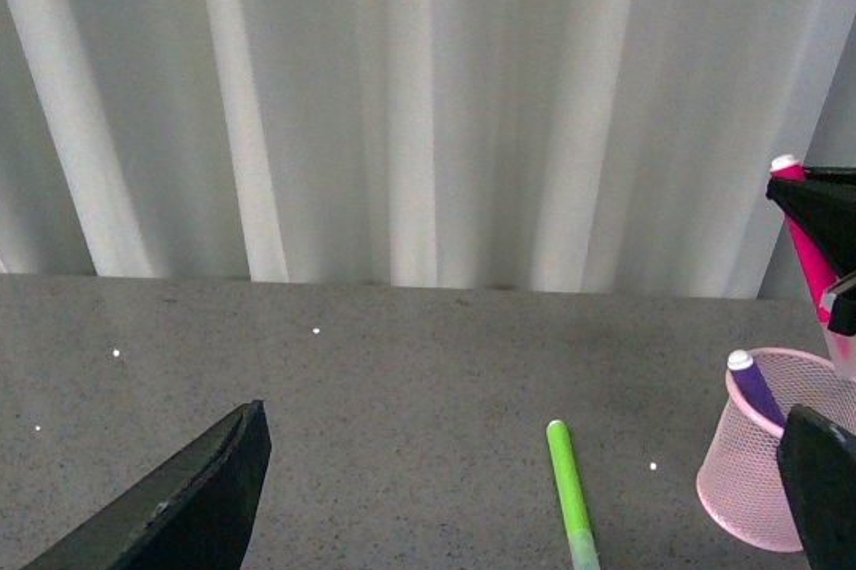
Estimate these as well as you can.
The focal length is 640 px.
The pink pen at 844,350 left of the gripper? Nope.
What's the approach-axis offset to the pink pen at 844,350 from the fingertips? About 0.208 m.
